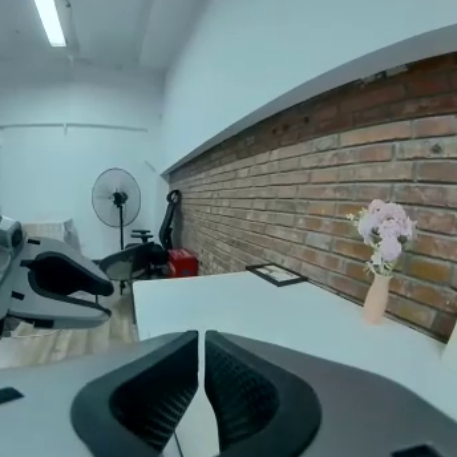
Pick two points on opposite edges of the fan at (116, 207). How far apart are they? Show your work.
Physical size ~ 68.3 cm
Opposite edges: (100, 220), (139, 191)
Size in pixels = sqrt((139 - 100)**2 + (220 - 191)**2) = 49 px
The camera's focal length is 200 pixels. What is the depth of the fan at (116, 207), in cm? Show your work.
Depth = focal length * physical size / size in pixels = 200 * 68.3 / 49 = 278.8 cm
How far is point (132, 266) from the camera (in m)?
1.665
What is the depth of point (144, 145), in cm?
292.5
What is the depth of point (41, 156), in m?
2.367
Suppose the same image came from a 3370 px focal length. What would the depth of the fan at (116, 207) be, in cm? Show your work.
Depth = focal length * physical size / size in pixels = 3370 * 68.3 / 49 = 4697.4 cm
